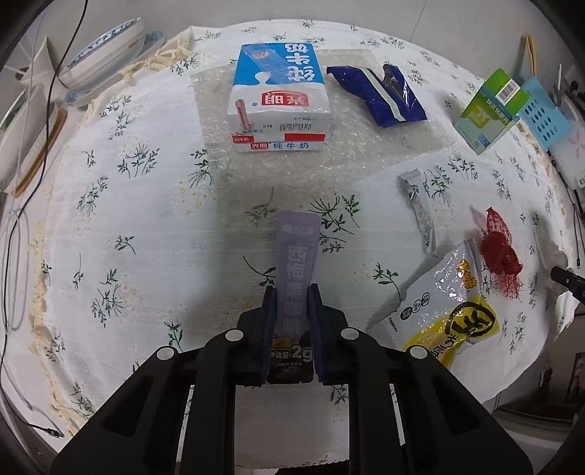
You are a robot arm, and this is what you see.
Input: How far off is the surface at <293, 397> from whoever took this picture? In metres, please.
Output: 0.116 metres
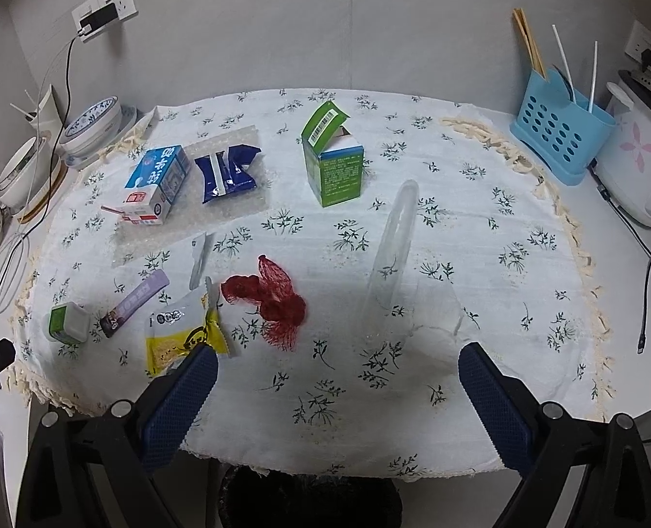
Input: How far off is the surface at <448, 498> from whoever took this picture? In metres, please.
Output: 0.733 metres
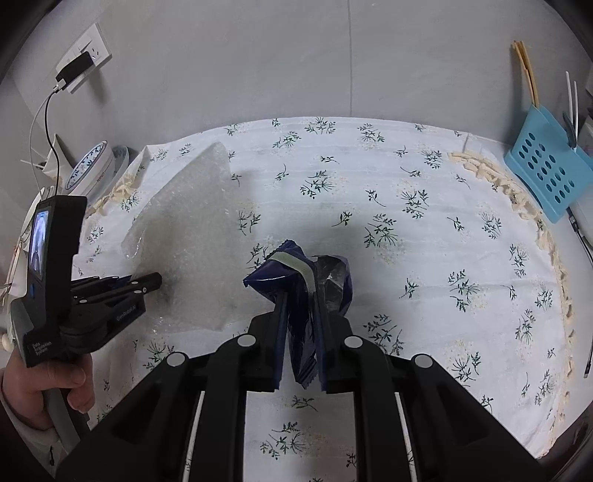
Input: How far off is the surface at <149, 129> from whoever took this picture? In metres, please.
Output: 0.342 metres
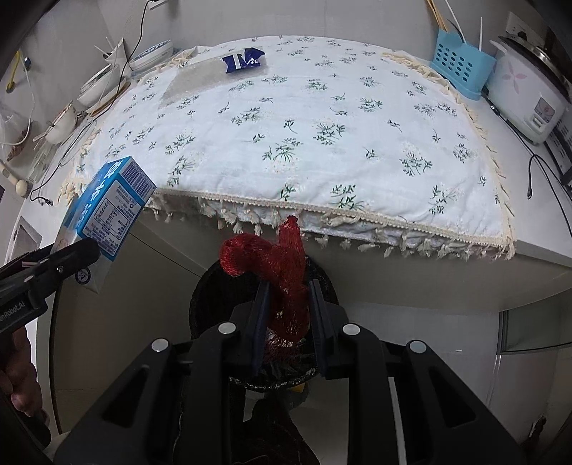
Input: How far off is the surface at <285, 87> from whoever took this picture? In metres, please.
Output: 0.306 metres
